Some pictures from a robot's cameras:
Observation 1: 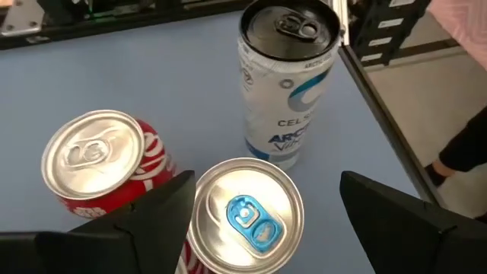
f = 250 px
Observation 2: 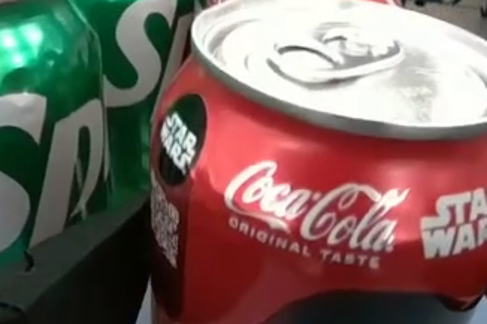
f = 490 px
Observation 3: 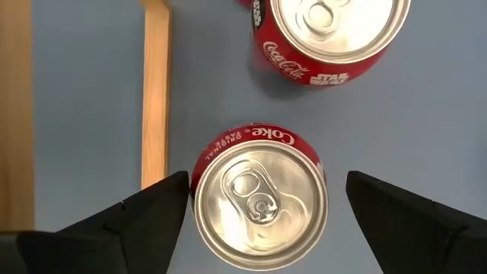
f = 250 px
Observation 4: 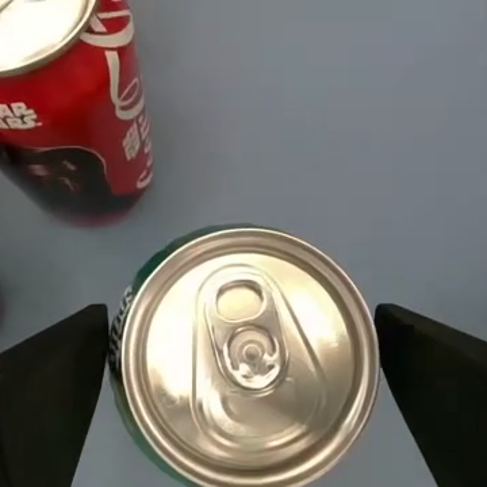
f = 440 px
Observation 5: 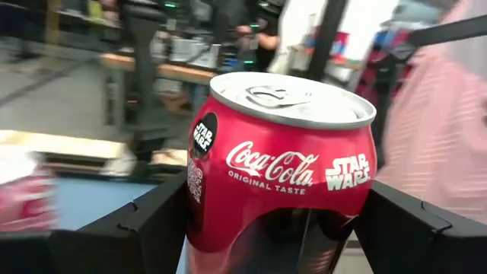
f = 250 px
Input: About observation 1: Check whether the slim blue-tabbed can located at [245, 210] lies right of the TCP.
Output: no
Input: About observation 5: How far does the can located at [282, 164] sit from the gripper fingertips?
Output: 4.4cm
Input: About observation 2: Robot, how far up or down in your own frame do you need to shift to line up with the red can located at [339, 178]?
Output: 2.7cm up
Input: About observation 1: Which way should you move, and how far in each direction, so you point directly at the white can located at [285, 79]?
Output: 1.2cm right, 4.0cm up
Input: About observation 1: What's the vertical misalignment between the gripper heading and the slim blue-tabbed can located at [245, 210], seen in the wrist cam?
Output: 1.6cm down
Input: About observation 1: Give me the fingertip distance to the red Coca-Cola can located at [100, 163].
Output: 9.0cm
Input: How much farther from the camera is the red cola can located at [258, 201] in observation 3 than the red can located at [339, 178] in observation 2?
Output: 3.0cm
